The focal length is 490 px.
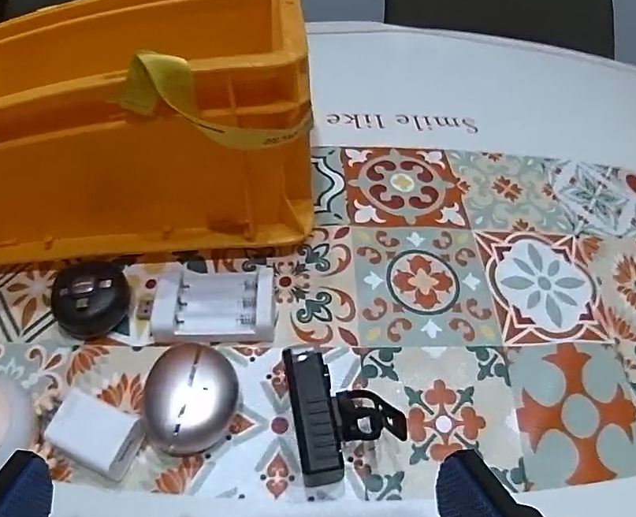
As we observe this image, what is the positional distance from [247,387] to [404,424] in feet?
0.302

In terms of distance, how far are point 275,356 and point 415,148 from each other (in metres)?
0.238

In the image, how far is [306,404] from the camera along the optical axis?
0.232 m

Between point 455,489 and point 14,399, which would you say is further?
point 14,399

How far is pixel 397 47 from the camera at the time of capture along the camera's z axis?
1.868 feet

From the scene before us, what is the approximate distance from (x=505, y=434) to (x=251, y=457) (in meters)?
0.144

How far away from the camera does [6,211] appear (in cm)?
29.5

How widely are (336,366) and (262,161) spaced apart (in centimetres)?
12.9

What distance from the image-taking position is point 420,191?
38.4 cm

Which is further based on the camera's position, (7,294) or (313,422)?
(7,294)

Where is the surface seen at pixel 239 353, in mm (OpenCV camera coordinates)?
(-46, 56, 283)

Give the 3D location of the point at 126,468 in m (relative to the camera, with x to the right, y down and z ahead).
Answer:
(-0.102, 0.113, 0.230)

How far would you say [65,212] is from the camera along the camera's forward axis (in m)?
0.305

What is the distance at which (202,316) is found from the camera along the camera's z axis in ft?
0.964

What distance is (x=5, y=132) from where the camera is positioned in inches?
9.37

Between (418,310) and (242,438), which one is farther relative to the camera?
(418,310)

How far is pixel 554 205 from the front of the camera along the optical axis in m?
0.380
